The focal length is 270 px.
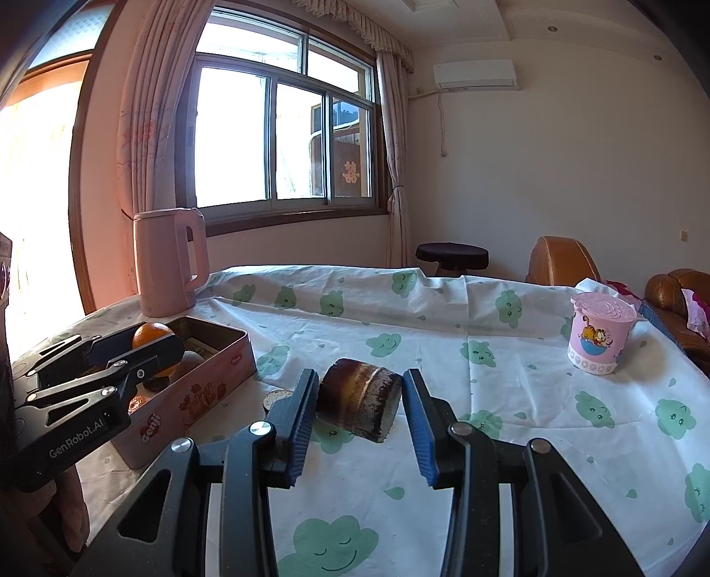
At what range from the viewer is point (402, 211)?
2.320 m

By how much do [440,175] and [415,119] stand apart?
65.5 cm

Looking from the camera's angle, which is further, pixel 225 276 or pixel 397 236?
pixel 397 236

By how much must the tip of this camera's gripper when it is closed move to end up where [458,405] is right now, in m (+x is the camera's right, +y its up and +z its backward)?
(0.093, -0.058, -0.103)

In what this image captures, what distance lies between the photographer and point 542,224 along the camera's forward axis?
1.866m

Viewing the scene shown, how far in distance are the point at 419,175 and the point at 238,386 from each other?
8.541 ft

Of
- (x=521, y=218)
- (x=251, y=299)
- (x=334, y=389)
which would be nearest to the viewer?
(x=334, y=389)

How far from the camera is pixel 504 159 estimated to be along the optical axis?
1875 millimetres

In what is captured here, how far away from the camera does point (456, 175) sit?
2181mm

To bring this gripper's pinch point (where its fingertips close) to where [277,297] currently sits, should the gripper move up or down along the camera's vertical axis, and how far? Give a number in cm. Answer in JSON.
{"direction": "up", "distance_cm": 5.3}

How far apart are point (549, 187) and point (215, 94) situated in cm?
250.9

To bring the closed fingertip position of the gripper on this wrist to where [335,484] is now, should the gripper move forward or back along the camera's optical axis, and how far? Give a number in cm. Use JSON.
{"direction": "forward", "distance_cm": 3.5}

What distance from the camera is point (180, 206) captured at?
1.011 m

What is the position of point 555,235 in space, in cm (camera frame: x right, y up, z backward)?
(168.1, 59.9, -181.8)

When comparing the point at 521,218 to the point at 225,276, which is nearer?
the point at 225,276

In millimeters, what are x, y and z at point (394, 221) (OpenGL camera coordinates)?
(322, 753, -2346)

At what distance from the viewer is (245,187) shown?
1370 millimetres

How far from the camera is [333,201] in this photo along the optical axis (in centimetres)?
193.0

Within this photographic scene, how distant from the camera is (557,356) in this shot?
0.297m

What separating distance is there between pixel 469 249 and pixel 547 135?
1.321m

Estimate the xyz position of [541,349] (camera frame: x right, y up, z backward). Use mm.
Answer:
(256, -61, -316)

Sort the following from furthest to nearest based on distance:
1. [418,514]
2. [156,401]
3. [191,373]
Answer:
[191,373] → [156,401] → [418,514]

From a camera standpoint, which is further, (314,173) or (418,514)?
(314,173)

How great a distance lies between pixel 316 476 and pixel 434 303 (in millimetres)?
302

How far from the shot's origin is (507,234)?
6.826 feet

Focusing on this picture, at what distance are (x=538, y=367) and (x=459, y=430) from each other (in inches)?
11.08

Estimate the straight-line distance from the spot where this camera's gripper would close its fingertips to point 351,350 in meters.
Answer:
0.216
